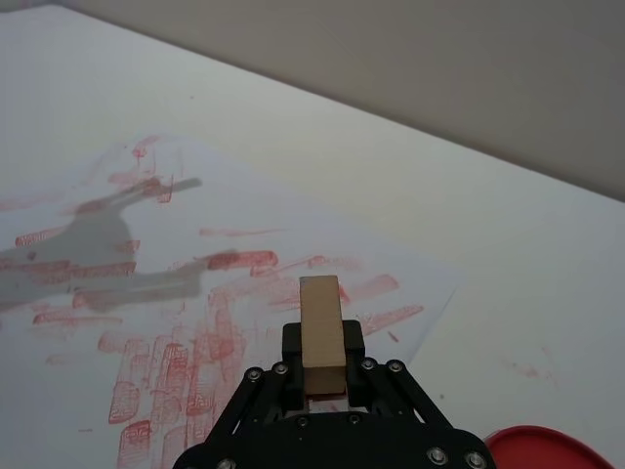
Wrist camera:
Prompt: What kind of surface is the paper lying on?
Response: It is lying on a plain white tabletop.

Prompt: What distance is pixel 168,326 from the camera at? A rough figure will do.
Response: 20cm

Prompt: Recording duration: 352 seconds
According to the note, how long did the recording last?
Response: The recording lasted 352 seconds.

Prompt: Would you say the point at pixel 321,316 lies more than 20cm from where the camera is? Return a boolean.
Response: False

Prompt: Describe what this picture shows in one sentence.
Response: A black robotic gripper holds a small wooden block above a white sheet of paper covered in red smudges and prints, with part of a round red object at the lower right.

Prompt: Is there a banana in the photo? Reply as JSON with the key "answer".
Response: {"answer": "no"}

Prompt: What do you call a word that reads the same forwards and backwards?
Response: A palindrome

